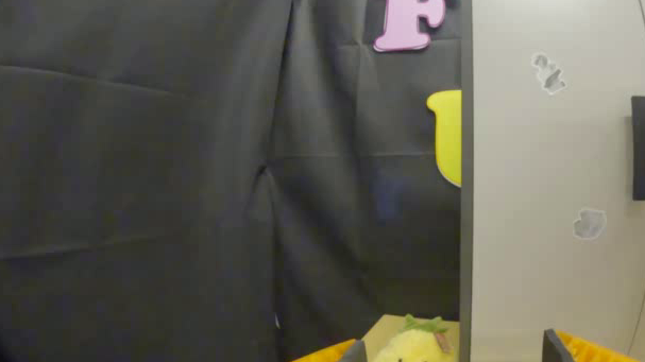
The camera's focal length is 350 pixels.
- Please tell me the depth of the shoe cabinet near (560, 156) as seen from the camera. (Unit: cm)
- From the viewpoint of this photo, the shoe cabinet near (560, 156) is 34.7 centimetres away.
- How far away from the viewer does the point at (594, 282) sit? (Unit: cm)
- From the lens, the point at (594, 282) is about 32.9 centimetres away.
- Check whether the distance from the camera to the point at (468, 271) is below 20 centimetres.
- Nope.
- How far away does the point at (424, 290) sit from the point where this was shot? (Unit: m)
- The point at (424, 290) is at a depth of 0.925 metres.
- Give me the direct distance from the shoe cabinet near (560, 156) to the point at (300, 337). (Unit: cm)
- The real-world distance between the shoe cabinet near (560, 156) and the point at (300, 337) is approximately 104.8 centimetres.
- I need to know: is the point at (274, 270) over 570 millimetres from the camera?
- Yep.
